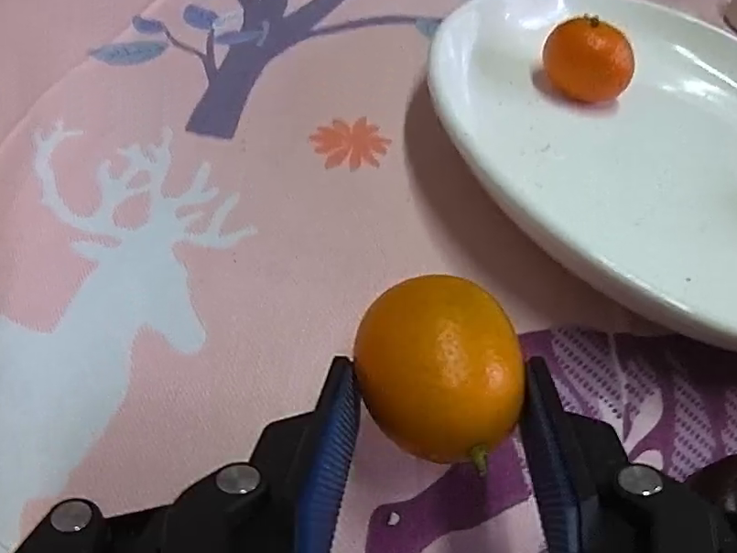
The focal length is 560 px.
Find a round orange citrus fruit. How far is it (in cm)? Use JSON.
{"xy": [437, 350], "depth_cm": 10.4}
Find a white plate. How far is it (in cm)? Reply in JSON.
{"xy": [666, 192], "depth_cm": 23.1}
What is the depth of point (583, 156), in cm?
23.8
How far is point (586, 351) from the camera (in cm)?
17.8
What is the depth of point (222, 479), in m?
0.075
